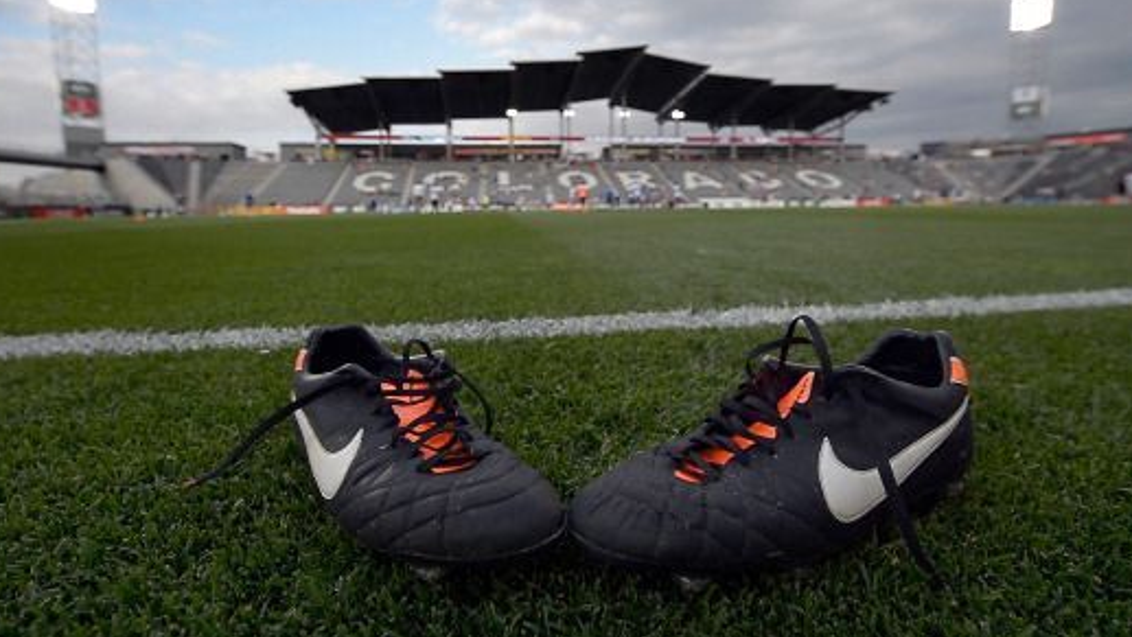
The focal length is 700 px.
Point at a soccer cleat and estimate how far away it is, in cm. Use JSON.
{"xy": [793, 465], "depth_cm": 46.2}
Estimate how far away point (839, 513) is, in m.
0.46
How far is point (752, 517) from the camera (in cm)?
45.4
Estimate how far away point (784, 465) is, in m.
0.46
